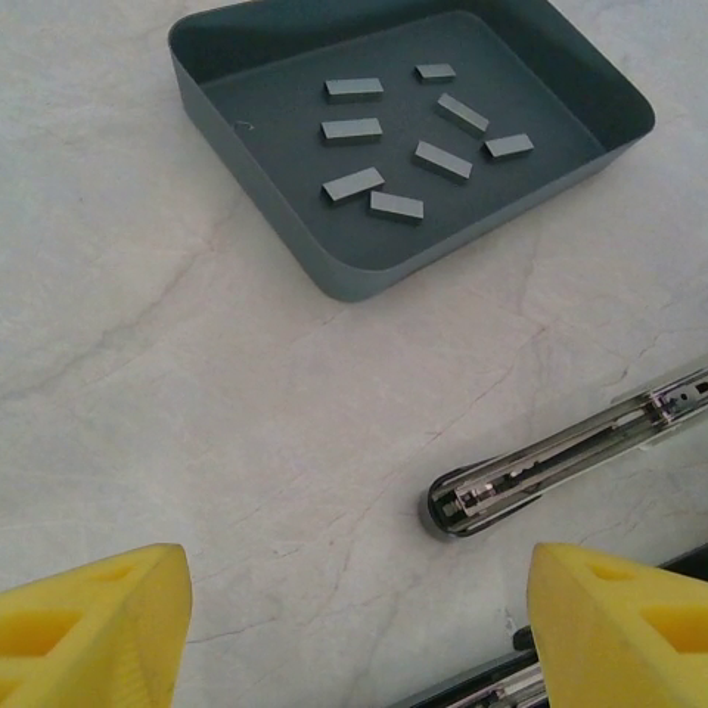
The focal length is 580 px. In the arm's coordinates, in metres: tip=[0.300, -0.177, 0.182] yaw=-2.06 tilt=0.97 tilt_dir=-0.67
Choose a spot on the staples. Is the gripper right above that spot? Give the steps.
Staples: at (396, 205)
Going straight down, the gripper lands at: (255, 628)
Gap right in the picture ≈ 0.062 m
Gap up in the picture ≈ 0.220 m
Picture right, in the arm's axes = (cos(yaw), sin(yaw)) = (cos(-2.06), sin(-2.06)) = (-0.470, -0.883)
Picture up, in the arm's axes = (-sin(yaw), cos(yaw)) = (0.883, -0.470)
Move = gap right * picture right + gap up * picture up = 0.062 * (-0.470, -0.883) + 0.220 * (0.883, -0.470) = (0.165, -0.158) m
Goal = tip + move = (0.300, -0.177) + (0.165, -0.158) = (0.465, -0.335) m
Distance to move = sqrt(0.165^2 + (-0.158)^2) = 0.228 m
Lined up (within 0.02 m)? 0.228 >= 0.02, so no
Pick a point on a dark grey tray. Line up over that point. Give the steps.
Dark grey tray: at (275, 111)
Going straight down, the gripper lands at: (255, 628)
Gap right in the picture ≈ -0.011 m (measured parallel to the ground, though from here the point appears right of the landing spot)
Gap up in the picture ≈ 0.283 m
Picture right, in the arm's axes = (cos(yaw), sin(yaw)) = (cos(-2.06), sin(-2.06)) = (-0.470, -0.883)
Picture up, in the arm's axes = (-sin(yaw), cos(yaw)) = (0.883, -0.470)
Move = gap right * picture right + gap up * picture up = -0.011 * (-0.470, -0.883) + 0.283 * (0.883, -0.470) = (0.255, -0.123) m
Goal = tip + move = (0.300, -0.177) + (0.255, -0.123) = (0.555, -0.300) m
Distance to move = sqrt(0.255^2 + (-0.123)^2) = 0.283 m
Lined up before moving (within 0.02 m)? 0.283 >= 0.02, so no
